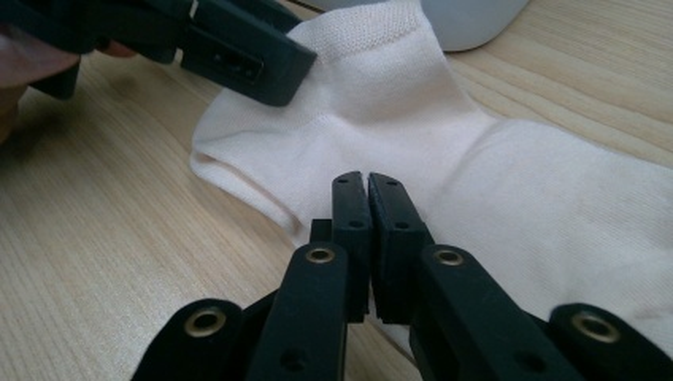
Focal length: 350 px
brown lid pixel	no brown lid in this image
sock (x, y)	column 515, row 197
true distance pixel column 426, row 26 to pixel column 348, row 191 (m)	0.05
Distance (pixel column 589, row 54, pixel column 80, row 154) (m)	0.22
